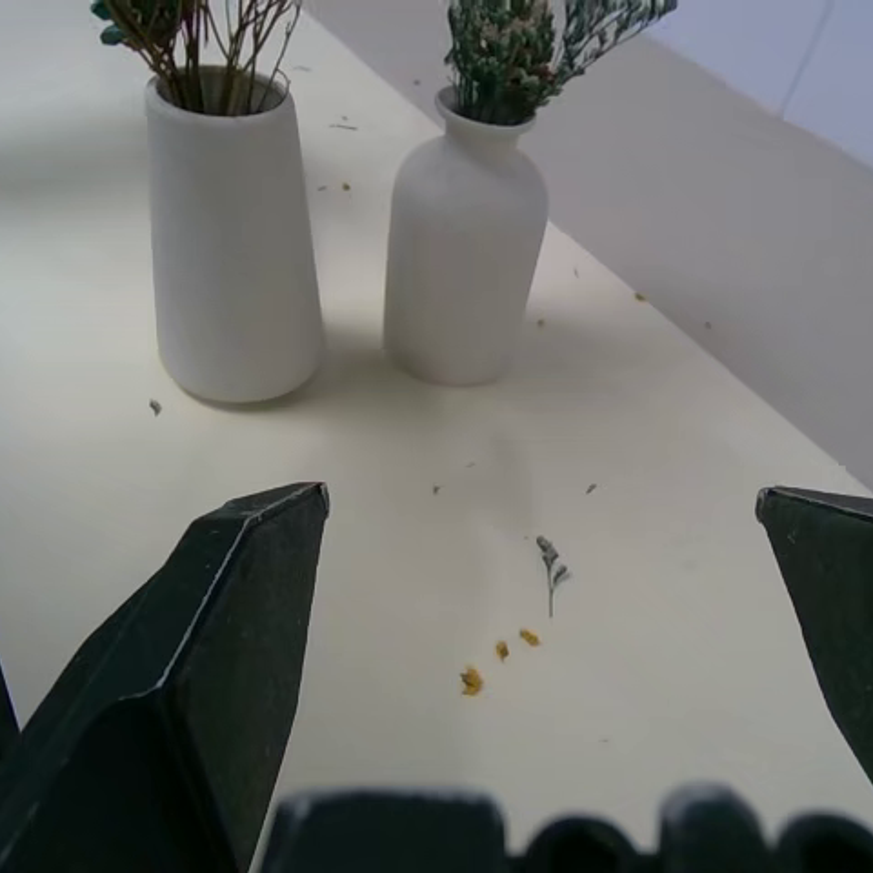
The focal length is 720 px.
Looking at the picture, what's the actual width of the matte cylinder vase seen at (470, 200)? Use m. Around 0.074 metres across.
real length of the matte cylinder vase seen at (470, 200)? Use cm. My estimate is 13.0 centimetres.
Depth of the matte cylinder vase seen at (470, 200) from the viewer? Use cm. Roughly 31.6 centimetres from the viewpoint.
